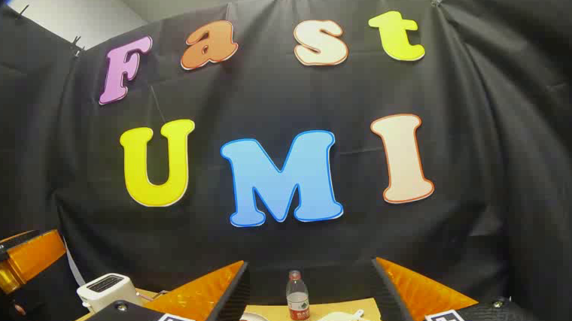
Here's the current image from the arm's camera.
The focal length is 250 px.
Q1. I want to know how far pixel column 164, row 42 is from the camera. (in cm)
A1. Depth: 81.1 cm.

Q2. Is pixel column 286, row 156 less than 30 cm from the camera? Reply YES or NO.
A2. NO

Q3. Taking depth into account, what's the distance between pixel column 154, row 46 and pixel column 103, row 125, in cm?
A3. It's about 42.3 cm.

